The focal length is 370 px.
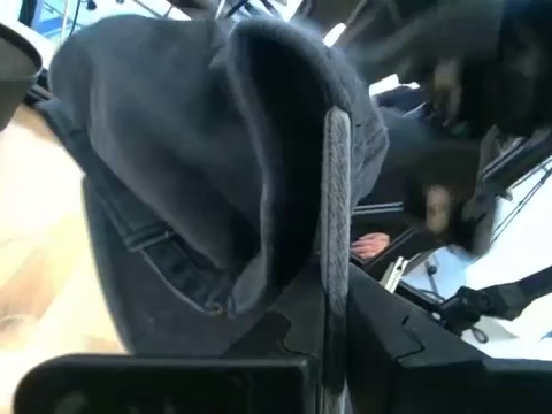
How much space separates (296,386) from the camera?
1.38 inches

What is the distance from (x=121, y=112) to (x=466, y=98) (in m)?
0.15

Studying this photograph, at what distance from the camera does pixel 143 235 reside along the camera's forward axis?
0.16 meters

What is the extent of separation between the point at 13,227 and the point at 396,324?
46.8cm

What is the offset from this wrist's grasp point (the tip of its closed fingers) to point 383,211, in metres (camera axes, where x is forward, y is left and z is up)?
(0.500, -0.164, 0.014)

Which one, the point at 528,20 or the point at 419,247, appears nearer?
the point at 528,20

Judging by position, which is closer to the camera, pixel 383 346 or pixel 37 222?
pixel 383 346

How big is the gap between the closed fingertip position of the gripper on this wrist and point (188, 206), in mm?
64

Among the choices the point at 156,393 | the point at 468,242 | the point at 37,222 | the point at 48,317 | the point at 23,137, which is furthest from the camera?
the point at 23,137

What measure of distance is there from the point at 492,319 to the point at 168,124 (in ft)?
2.86

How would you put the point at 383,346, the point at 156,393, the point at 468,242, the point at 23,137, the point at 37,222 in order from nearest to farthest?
the point at 156,393
the point at 383,346
the point at 468,242
the point at 37,222
the point at 23,137

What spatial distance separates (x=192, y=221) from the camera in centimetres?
14.6

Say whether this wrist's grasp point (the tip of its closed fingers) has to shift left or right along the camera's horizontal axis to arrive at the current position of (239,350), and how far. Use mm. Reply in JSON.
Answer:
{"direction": "left", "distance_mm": 19}

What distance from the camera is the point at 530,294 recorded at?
691mm

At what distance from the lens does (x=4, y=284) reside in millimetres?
372

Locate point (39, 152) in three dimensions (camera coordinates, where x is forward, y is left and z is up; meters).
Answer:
(0.502, 0.314, 0.073)

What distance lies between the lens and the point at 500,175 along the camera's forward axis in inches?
20.99

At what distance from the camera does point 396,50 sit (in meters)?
0.14

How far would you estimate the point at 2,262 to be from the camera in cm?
38.4

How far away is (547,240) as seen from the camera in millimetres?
2952

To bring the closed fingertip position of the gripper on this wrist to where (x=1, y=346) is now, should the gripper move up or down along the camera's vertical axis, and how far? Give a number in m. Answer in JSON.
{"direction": "down", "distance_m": 0.106}

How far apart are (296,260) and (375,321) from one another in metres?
0.06

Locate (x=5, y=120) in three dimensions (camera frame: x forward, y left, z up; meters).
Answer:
(0.478, 0.343, 0.110)

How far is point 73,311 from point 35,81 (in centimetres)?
28.2

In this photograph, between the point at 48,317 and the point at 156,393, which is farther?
the point at 48,317

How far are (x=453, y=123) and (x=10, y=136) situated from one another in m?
0.54

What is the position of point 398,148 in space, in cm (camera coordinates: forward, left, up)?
(16.7, -5.5, 2.6)
